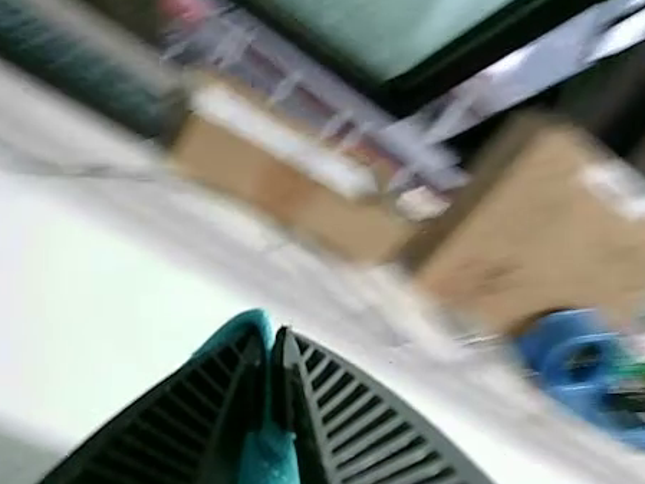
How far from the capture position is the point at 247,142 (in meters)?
0.427

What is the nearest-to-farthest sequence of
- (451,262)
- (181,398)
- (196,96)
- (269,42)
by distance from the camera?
1. (181,398)
2. (196,96)
3. (451,262)
4. (269,42)

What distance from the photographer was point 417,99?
0.886 meters

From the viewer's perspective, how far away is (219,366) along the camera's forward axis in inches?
4.60

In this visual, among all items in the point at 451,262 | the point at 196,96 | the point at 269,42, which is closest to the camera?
the point at 196,96

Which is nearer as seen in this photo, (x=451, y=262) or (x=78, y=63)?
(x=78, y=63)

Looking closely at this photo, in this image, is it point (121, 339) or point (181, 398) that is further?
point (121, 339)

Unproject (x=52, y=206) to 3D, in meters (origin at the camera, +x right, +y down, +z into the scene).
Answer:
(-0.194, -0.026, 0.460)

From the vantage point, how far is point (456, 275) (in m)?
0.584

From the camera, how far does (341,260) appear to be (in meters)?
0.498

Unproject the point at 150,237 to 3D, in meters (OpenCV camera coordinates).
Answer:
(-0.129, -0.003, 0.481)

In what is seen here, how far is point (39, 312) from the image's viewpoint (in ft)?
1.619

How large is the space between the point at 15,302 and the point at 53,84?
17.1 centimetres

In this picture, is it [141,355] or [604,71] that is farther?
[604,71]

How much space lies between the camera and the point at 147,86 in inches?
18.26

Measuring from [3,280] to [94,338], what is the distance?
0.081 meters

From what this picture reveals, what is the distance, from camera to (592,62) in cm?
76.2

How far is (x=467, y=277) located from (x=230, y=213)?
0.238 m

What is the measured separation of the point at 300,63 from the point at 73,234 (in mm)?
531

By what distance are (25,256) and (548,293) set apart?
17.70 inches

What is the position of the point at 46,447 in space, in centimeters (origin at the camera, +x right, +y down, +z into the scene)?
(-22.2, 16.5, 51.4)

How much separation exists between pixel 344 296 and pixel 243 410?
397 mm

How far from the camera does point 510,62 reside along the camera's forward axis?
80.9 centimetres
